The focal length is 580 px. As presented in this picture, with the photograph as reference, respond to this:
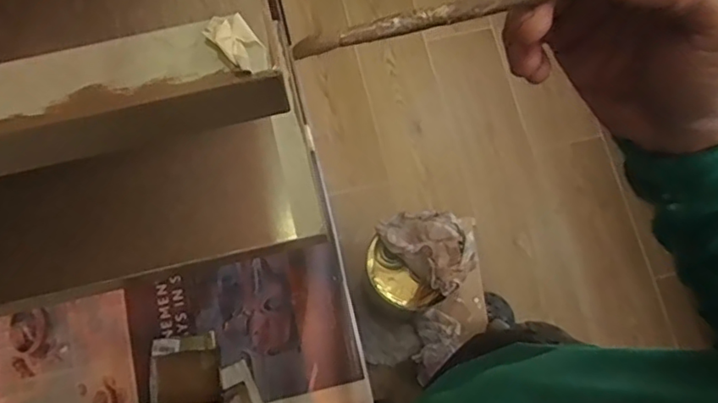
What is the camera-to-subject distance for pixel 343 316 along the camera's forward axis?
0.69m

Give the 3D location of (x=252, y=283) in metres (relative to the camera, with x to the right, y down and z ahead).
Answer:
(-0.128, 0.099, 0.704)

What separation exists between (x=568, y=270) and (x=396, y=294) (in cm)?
68.8

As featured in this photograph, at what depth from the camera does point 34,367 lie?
0.68m

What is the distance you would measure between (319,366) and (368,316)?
48.1 centimetres

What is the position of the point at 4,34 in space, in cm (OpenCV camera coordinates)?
(-12.6, -5.9, 20.8)

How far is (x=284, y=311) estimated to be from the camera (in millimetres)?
696

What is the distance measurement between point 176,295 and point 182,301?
1.1 centimetres

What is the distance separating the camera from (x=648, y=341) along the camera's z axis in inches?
56.84

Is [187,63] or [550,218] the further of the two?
[550,218]

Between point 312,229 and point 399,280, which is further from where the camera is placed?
point 399,280

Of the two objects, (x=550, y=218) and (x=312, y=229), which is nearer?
(x=312, y=229)

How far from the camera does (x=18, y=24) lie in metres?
0.21

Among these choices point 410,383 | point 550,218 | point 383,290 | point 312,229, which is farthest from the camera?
point 550,218

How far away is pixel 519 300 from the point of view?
1495mm

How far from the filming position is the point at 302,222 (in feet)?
1.59

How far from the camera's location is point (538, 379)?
0.47m

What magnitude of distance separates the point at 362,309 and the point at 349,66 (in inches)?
30.63

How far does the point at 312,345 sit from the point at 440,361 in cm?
45.5

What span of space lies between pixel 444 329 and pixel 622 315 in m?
0.62

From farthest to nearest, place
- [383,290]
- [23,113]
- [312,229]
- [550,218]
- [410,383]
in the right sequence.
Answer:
1. [550,218]
2. [410,383]
3. [383,290]
4. [312,229]
5. [23,113]

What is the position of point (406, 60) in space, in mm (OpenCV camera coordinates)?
(139, -409, 1694)

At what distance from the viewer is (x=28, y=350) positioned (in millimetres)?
682
